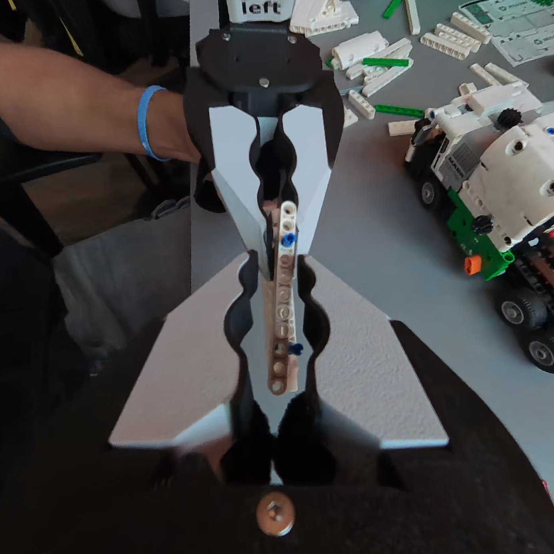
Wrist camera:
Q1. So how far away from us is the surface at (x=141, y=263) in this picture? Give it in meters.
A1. 0.444

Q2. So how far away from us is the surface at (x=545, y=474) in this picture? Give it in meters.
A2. 0.200

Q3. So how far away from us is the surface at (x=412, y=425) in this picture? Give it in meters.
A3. 0.065

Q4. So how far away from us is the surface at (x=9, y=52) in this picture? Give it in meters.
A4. 0.339

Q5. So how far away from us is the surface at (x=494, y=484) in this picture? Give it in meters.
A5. 0.054

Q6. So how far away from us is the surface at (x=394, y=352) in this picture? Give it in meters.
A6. 0.082

